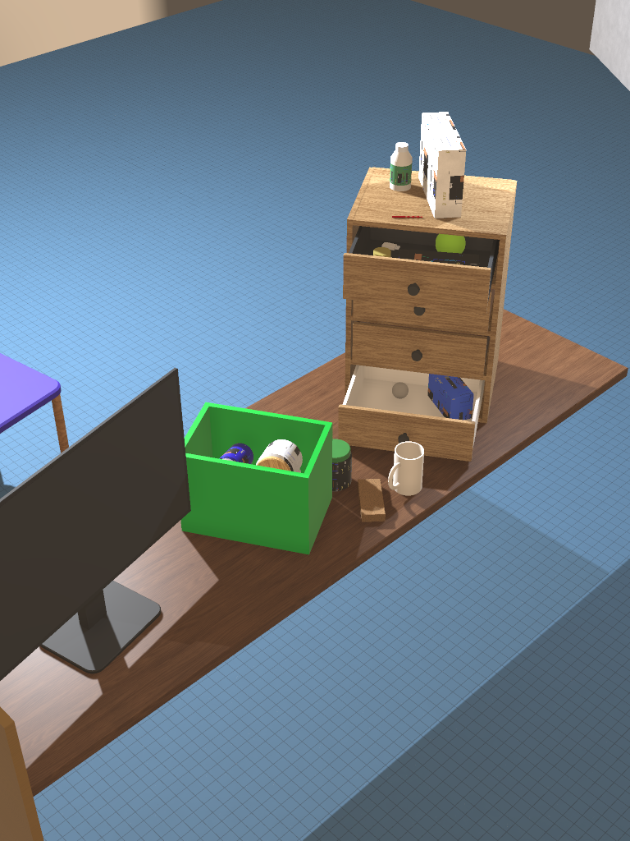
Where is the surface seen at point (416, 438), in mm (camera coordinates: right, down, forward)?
(244, 42, 2828)

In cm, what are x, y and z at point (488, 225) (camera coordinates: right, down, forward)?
(39.8, -44.7, 269.6)

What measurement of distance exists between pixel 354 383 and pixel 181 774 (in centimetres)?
106.3

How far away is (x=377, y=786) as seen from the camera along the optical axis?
288.1 cm

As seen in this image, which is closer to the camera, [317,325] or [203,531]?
[203,531]

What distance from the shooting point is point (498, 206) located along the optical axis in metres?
2.77

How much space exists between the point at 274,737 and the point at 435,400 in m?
0.95

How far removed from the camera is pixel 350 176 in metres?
5.60

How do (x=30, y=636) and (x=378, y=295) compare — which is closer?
(x=30, y=636)

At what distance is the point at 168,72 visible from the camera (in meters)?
6.69

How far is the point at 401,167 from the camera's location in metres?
2.80

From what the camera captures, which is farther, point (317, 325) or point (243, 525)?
point (317, 325)

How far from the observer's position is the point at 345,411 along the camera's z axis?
9.272 feet

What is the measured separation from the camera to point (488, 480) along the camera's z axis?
12.480 ft

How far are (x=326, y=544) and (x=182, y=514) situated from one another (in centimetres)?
33.1

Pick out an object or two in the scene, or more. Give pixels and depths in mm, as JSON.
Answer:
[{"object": "monitor", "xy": [92, 535], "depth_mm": 2293}, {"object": "box", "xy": [450, 397], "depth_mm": 2913}]

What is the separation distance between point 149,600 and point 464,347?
0.97 meters

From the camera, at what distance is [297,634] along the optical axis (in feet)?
10.76
